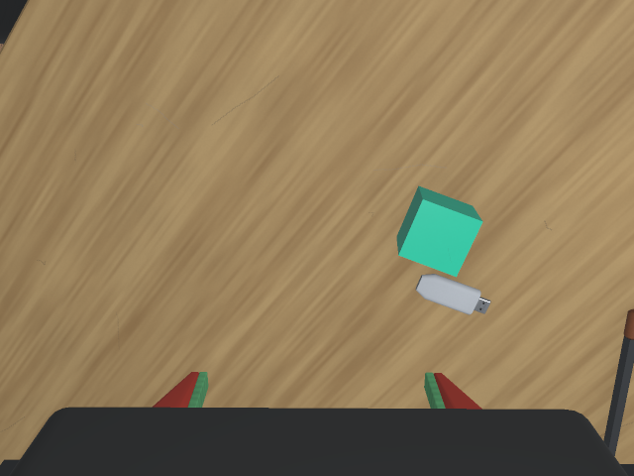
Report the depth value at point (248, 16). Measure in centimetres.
The depth is 26.8 centimetres.
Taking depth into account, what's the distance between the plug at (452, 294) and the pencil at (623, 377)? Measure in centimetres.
Estimated: 10.1 centimetres.
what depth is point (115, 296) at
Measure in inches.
Point (115, 296) sits about 12.7 inches away.
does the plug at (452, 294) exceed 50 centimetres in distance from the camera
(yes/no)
No
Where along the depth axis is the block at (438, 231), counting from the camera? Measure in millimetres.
That's 260 millimetres.
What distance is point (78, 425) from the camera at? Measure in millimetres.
Depth: 93 millimetres.
